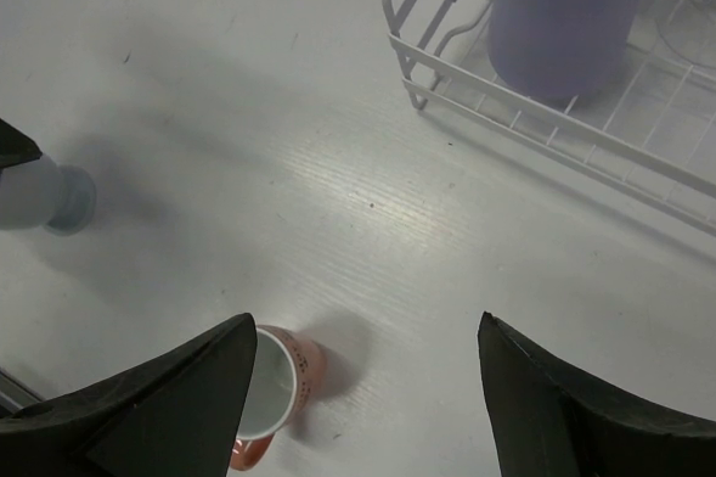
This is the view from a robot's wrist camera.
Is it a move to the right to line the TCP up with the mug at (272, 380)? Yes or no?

No.

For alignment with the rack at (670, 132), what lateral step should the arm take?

Right 207mm.

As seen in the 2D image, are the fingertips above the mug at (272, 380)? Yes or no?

Yes.

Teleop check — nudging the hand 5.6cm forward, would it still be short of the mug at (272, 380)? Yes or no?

Yes.

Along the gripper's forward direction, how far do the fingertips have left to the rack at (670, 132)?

208mm.

